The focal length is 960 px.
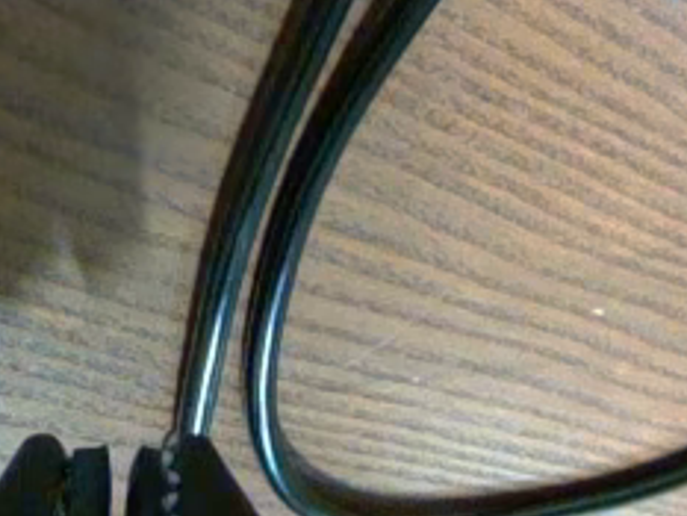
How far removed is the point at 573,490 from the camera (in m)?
0.192

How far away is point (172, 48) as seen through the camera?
10.6 cm

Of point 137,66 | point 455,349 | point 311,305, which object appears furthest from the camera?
point 455,349

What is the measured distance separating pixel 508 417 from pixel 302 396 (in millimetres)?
44

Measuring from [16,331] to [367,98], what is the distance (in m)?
0.053

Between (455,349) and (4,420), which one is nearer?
(4,420)

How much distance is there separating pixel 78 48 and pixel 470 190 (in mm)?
64

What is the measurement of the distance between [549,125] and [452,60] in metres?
0.023

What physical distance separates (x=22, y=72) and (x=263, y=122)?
0.032 metres

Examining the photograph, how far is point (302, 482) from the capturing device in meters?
0.148

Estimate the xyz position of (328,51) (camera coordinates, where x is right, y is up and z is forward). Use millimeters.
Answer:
(-2, 25, 118)

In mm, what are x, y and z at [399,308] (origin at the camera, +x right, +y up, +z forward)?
(7, -7, 145)

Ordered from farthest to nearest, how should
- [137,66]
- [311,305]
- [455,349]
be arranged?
[455,349] > [311,305] > [137,66]

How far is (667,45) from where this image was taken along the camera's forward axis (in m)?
0.153

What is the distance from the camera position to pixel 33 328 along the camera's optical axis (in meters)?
0.111

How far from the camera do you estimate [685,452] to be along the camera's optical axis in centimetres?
20.8

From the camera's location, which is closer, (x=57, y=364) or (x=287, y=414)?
(x=57, y=364)

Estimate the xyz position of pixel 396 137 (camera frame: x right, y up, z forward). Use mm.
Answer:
(7, 16, 131)

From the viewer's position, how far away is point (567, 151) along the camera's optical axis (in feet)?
0.496

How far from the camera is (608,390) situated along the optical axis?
18.4 centimetres

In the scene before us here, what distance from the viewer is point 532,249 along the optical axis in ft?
0.512

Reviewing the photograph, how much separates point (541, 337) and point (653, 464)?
0.052 m

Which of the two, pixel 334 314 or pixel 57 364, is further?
pixel 334 314
